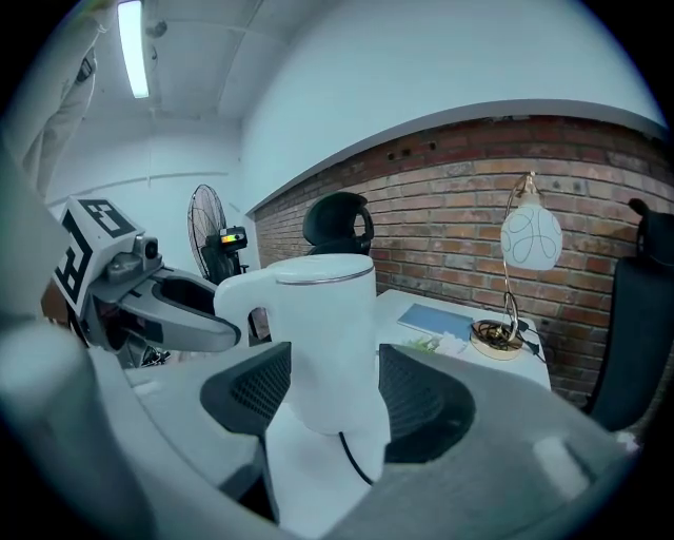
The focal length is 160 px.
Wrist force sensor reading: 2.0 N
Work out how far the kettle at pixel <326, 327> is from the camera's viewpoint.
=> 13.3 cm
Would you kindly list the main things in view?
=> Kettle, lamp, fan, chairs, table, brick wall, ceiling light, robot gripper
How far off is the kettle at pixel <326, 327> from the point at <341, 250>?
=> 32.5 cm
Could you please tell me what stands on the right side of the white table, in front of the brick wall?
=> It is a table lamp with a white patterned shade.
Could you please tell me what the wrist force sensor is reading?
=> The wrist force sensor is reading 2.0 N.
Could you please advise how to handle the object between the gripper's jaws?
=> Grip it firmly and keep it upright so that any liquid inside does not spill.
